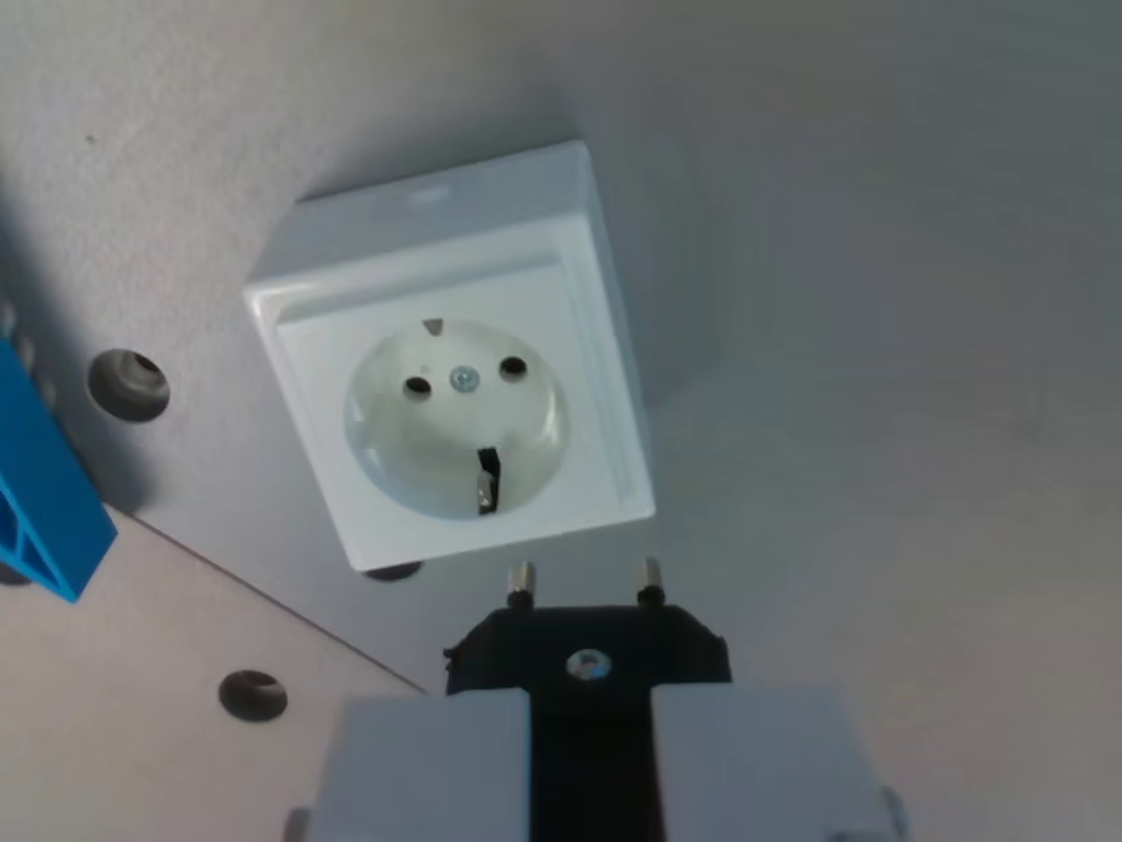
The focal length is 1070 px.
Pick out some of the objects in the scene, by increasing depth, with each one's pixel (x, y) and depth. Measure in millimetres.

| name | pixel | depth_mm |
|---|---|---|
| white power socket | [449, 353] | 202 |
| blue plastic part | [56, 530] | 231 |

